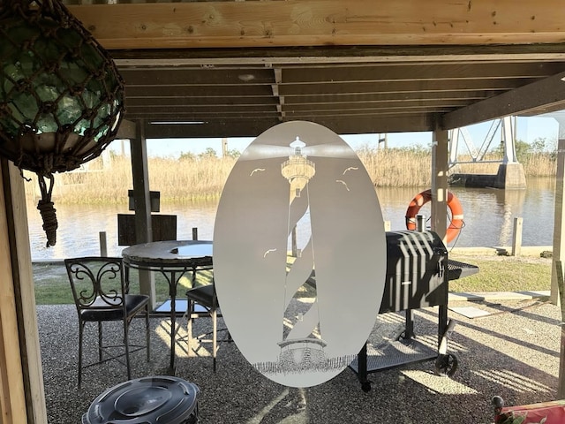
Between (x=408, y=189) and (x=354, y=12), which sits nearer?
(x=354, y=12)

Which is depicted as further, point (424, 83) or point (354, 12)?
point (424, 83)

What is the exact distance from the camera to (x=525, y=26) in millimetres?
1336

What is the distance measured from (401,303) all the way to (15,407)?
2.04 m

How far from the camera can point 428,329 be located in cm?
320

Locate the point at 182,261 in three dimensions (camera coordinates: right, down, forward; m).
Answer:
(-0.63, 0.31, 2.37)

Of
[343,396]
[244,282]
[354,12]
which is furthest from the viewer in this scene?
[343,396]

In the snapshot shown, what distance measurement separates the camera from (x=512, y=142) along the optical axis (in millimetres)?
2248

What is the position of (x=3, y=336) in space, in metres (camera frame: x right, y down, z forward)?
(-0.96, 0.43, 1.30)

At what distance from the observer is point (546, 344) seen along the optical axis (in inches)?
108

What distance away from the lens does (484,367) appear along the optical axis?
2.72 m

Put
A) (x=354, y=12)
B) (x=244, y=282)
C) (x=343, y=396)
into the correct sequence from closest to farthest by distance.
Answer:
(x=354, y=12) < (x=244, y=282) < (x=343, y=396)

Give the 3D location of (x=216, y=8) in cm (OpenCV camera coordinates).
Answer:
(-22, -69, 129)

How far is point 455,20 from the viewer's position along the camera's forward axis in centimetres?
132

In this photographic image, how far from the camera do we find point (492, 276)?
253 centimetres

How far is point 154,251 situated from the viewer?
2.40m

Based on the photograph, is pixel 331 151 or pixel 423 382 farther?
pixel 423 382

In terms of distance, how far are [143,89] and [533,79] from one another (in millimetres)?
2046

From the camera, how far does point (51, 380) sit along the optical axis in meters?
2.51

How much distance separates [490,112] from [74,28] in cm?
224

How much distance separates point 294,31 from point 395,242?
51.2 inches

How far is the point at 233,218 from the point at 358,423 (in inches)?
57.0

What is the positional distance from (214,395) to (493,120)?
245cm
